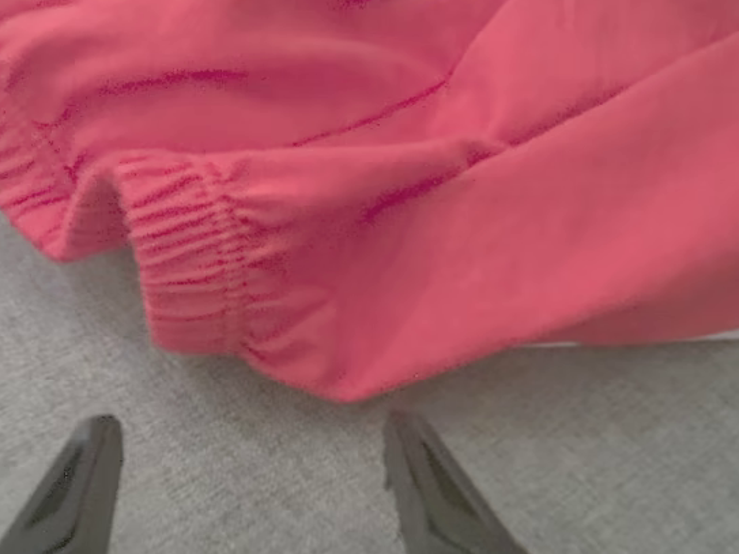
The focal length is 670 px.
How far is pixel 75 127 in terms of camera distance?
123 mm

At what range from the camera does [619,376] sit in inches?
5.98

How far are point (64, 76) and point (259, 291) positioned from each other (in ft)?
0.18

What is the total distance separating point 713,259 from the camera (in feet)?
0.46

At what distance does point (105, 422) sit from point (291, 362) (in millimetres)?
37

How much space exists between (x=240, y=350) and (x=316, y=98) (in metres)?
0.06

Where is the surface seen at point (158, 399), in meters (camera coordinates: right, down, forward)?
(-0.042, 0.025, 0.129)

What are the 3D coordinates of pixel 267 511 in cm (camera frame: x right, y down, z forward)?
(-1.8, 4.2, 11.7)

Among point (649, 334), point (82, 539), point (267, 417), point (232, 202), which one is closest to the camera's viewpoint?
point (82, 539)

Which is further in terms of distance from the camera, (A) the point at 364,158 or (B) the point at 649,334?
(B) the point at 649,334

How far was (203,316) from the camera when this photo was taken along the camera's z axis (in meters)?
0.11

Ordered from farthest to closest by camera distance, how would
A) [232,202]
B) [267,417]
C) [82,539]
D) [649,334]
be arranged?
[649,334] → [267,417] → [232,202] → [82,539]

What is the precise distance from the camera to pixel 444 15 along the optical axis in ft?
0.56

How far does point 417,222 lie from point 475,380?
0.126ft

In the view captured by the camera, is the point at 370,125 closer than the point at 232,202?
No

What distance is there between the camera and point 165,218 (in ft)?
0.35

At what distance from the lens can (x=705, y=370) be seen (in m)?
0.16

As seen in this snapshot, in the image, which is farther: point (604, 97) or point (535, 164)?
point (604, 97)

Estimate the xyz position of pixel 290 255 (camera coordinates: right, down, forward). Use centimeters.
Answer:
(-1.4, -0.4, 11.7)

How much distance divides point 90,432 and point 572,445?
3.66 inches

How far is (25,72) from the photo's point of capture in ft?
0.39

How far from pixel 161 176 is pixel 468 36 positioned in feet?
0.32

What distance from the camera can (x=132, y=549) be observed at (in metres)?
0.11
